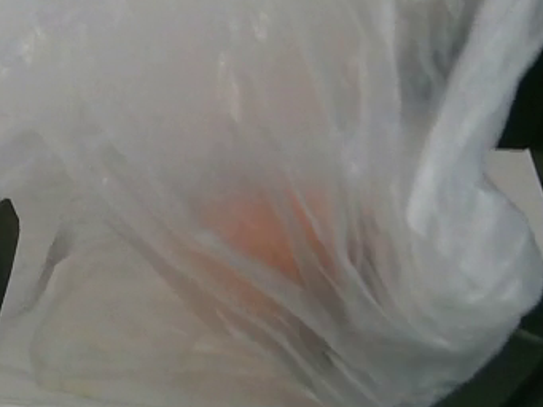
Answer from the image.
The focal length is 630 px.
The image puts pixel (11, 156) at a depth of 0.257 meters.
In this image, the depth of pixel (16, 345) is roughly 0.265 meters.
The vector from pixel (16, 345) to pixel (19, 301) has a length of 0.019 meters.
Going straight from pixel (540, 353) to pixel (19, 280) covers 0.237 meters.
